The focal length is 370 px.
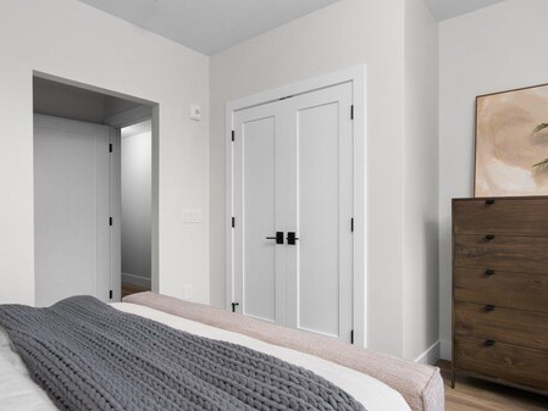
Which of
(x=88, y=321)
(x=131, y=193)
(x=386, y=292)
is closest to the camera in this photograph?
(x=88, y=321)

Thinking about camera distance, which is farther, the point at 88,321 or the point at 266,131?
the point at 266,131

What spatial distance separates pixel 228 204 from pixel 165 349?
7.59 feet

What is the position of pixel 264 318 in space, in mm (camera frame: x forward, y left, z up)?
(3152, 76, -972)

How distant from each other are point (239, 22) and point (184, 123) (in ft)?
3.31

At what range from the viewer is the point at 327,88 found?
2.73 meters

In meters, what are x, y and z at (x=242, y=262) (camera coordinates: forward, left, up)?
(3.32, 0.28, -0.51)

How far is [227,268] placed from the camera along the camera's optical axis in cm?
342

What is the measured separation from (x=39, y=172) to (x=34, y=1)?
1804mm

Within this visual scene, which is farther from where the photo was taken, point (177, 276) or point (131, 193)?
point (131, 193)

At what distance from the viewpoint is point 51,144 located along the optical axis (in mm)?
3981

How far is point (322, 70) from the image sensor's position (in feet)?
9.08

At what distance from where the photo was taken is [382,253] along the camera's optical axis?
95.1 inches

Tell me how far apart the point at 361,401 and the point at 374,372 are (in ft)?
0.68

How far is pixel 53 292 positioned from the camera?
3921mm

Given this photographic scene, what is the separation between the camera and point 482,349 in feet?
7.27

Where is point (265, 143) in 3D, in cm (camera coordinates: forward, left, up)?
(314, 6, 53)

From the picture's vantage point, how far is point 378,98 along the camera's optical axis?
2.46 m

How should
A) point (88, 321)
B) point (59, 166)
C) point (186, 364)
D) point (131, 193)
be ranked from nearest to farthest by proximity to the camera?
point (186, 364), point (88, 321), point (59, 166), point (131, 193)

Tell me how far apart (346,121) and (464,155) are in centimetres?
100

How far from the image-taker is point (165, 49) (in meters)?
3.34

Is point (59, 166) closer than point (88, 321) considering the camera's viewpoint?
No

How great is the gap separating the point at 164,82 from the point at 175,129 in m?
0.41
